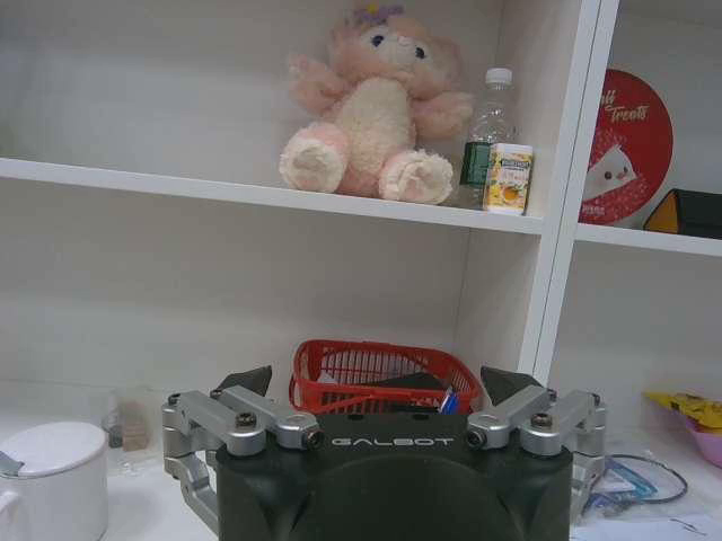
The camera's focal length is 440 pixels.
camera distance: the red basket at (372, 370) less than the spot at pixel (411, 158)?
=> nope
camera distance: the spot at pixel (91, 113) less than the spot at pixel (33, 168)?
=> nope
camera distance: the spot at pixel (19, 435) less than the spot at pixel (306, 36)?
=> yep
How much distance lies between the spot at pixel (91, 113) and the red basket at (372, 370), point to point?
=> 58.4 centimetres
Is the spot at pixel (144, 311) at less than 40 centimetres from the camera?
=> nope
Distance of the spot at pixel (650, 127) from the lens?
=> 62.8 centimetres
